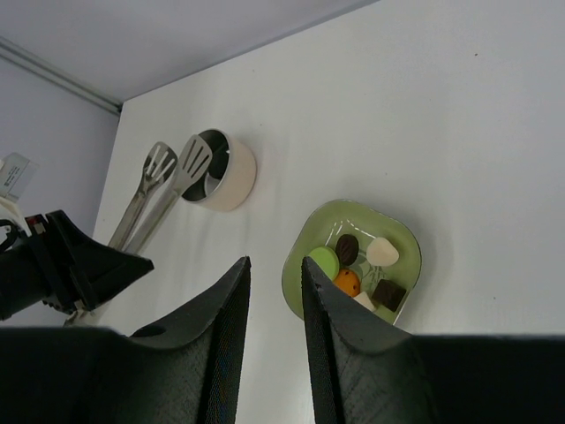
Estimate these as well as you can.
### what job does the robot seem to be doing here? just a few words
handling kitchen utensils

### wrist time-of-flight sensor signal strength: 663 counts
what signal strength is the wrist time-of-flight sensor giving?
it's giving 663 counts.

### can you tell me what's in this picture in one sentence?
a black gripper points down at a white table with a green dish of small colourful pieces, while slotted utensils lean near a pale pinkish container and another black gripper shows at the left.

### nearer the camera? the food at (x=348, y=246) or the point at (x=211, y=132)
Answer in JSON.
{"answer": "food at (x=348, y=246)"}

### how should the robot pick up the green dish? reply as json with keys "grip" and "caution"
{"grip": "hold it gently by the rim", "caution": "keep it level so the small pieces don't slide out"}

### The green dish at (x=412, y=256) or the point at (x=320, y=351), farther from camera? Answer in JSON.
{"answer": "green dish at (x=412, y=256)"}

